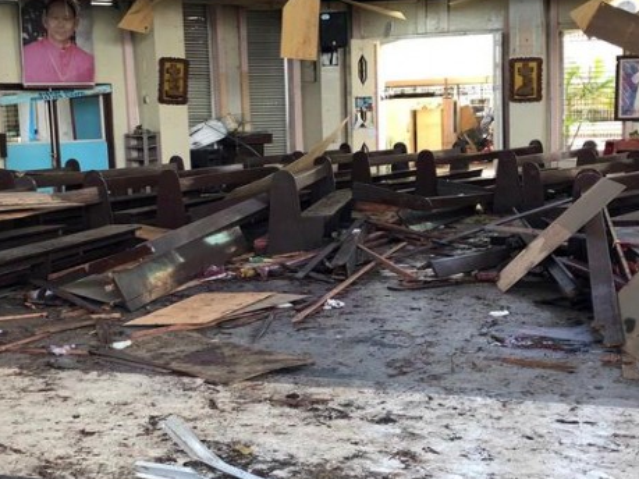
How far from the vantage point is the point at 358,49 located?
18.7 metres

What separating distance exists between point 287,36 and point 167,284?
733 cm

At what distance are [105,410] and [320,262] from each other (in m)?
4.15

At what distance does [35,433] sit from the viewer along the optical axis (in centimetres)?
437

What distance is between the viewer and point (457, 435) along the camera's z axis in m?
4.29

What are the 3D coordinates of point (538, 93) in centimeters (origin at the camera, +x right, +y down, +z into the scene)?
(405, -271, 1748)

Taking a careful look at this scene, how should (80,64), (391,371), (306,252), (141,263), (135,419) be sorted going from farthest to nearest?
(80,64)
(306,252)
(141,263)
(391,371)
(135,419)

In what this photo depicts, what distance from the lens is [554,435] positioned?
4.29 m

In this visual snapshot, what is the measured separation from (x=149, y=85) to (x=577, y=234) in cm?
1063

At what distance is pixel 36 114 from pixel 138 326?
10399 millimetres

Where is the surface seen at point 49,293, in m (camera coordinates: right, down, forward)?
(-2.23, 0.44, 7.51)

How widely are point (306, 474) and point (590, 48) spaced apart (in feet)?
50.6

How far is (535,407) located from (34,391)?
2.68 metres

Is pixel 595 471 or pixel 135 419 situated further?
pixel 135 419

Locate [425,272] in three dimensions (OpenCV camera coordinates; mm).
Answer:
(947, 295, 8386)

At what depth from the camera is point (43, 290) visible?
7.57 meters

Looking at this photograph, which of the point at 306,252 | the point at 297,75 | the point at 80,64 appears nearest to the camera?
the point at 306,252

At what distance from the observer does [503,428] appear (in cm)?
437

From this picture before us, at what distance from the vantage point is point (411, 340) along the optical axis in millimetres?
6138

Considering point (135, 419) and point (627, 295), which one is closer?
point (135, 419)

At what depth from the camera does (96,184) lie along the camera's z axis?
30.7 ft

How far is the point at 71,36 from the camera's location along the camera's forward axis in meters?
15.7

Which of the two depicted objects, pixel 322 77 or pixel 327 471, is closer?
pixel 327 471
